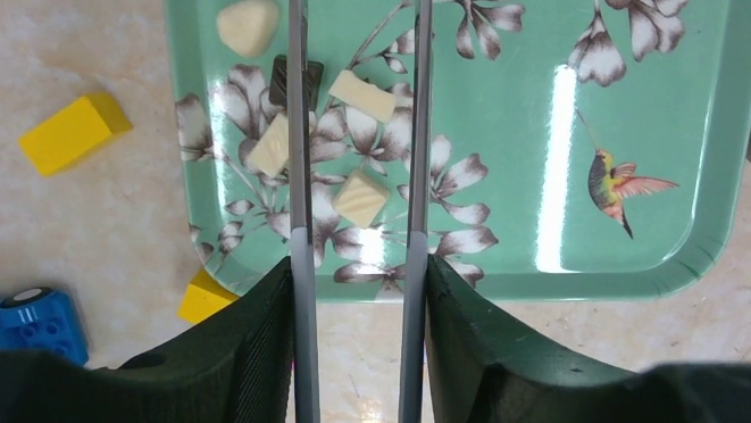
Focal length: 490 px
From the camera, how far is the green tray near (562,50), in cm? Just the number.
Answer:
26.5
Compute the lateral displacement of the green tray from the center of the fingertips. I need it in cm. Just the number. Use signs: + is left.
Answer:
-10.9
